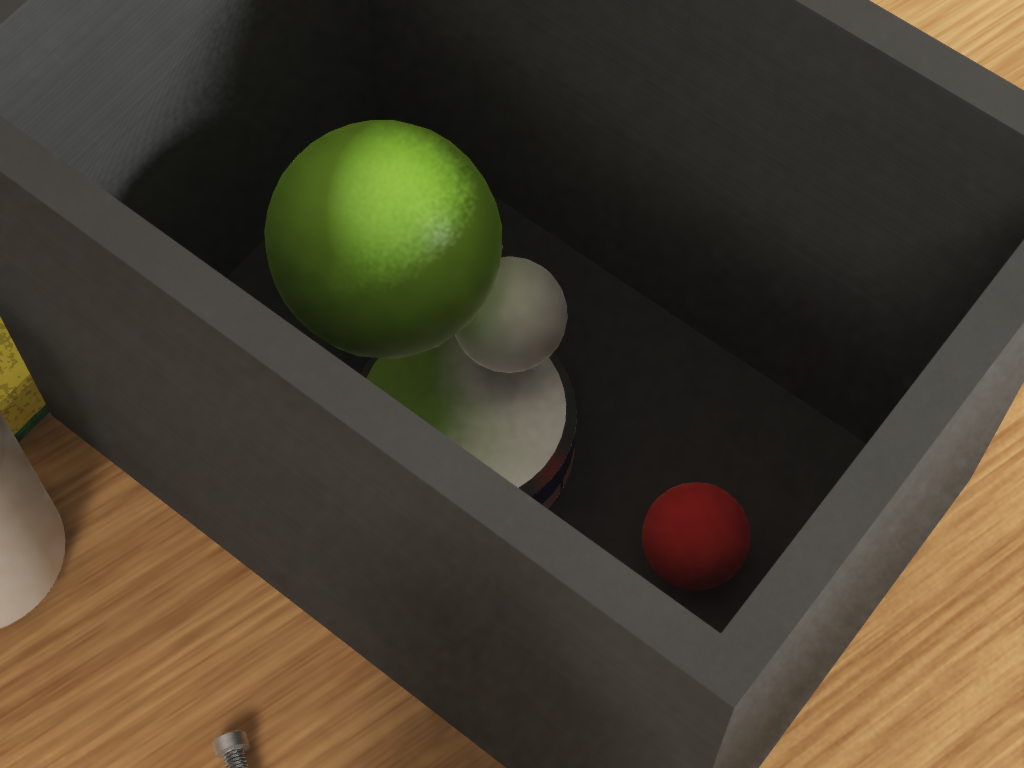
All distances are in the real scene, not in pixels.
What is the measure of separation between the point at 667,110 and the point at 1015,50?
24.7 cm

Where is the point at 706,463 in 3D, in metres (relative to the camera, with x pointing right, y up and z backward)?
(0.075, -0.031, -0.705)

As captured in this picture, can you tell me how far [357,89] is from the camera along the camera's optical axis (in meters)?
0.74

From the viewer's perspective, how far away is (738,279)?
2.228 ft

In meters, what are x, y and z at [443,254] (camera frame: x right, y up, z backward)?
(-0.023, 0.043, -0.599)

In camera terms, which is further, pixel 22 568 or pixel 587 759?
pixel 22 568

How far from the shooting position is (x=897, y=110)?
542mm

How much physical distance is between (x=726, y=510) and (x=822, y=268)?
0.308 feet

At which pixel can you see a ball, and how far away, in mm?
[696,536], 650 mm

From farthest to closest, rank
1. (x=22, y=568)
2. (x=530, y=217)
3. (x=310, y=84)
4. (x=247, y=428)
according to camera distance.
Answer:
(x=530, y=217) → (x=310, y=84) → (x=22, y=568) → (x=247, y=428)

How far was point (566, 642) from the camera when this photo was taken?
0.49 meters

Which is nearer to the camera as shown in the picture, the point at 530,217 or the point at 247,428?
the point at 247,428

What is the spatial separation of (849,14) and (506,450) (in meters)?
0.22

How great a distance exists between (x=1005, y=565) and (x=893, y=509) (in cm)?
22.2

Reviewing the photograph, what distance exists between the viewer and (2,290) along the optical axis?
61.4 cm

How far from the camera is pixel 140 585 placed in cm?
68.6

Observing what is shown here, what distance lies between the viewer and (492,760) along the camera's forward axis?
656 mm

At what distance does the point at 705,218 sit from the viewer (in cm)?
66.2
